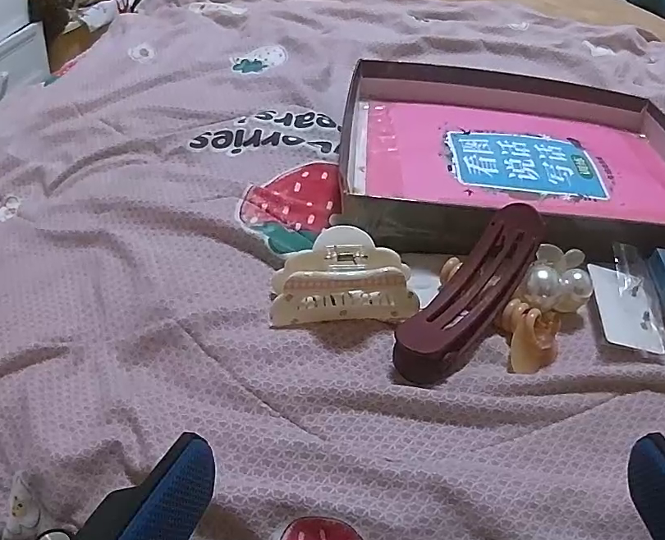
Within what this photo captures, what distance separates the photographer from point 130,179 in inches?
14.22

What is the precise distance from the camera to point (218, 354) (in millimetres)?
239

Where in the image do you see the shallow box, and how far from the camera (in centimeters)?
[637, 169], 38.6 centimeters

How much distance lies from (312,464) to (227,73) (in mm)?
415

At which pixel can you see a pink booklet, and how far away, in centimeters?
(525,170), 37.0 centimeters

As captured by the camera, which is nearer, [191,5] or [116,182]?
[116,182]

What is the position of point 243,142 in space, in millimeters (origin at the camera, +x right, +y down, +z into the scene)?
(-73, -102, 394)

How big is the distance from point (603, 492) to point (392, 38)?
1.746 feet

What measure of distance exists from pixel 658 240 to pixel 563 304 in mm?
92

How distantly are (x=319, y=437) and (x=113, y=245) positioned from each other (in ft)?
0.60

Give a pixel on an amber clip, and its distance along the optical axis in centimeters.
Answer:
[529, 346], 23.8 centimeters

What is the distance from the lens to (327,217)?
33.4 cm

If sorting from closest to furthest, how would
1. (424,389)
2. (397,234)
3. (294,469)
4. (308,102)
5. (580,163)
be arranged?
(294,469), (424,389), (397,234), (580,163), (308,102)

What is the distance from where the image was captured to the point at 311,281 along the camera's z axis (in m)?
0.24

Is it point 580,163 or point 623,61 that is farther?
point 623,61

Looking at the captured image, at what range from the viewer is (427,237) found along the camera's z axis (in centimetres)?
29.0

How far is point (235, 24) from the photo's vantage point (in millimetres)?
621

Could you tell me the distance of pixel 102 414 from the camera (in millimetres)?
205

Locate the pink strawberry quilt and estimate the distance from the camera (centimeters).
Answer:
[90,289], 27.7 centimeters

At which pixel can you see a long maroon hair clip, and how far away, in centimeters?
[468, 293], 24.9 centimeters

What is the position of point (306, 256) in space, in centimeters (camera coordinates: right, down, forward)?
(-1.3, -0.7, 25.3)

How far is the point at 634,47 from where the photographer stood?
631mm
